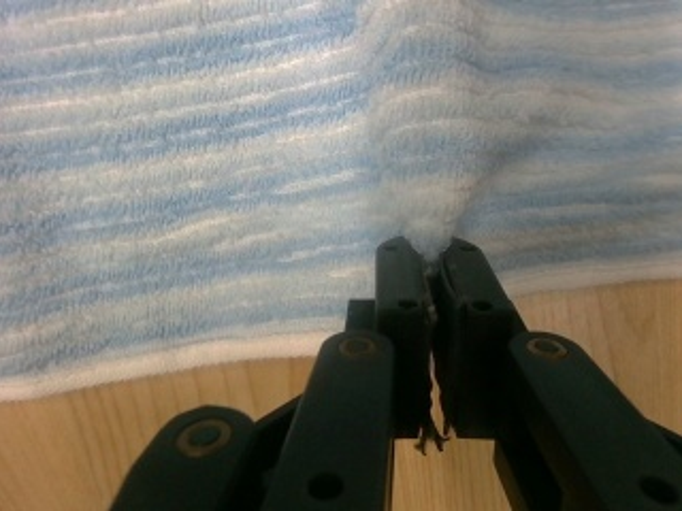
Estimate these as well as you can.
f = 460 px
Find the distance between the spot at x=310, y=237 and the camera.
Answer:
Around 12.2 cm.
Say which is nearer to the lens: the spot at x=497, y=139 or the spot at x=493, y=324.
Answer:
The spot at x=493, y=324.
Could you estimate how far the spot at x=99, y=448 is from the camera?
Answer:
Around 15.6 cm.
